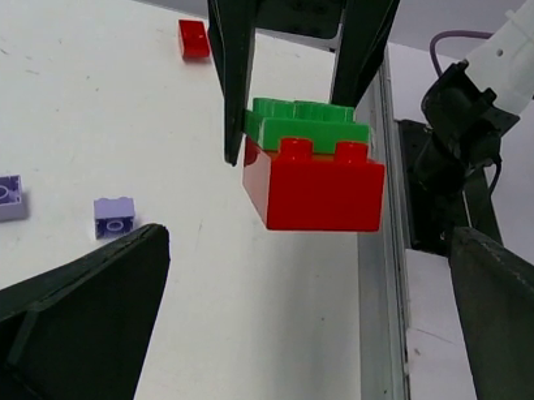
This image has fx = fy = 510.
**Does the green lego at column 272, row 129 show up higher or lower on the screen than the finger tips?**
higher

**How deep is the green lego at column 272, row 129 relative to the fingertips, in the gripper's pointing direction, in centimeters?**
2.2

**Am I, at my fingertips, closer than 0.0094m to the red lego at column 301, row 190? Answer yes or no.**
no

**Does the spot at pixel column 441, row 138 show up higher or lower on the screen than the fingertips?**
higher

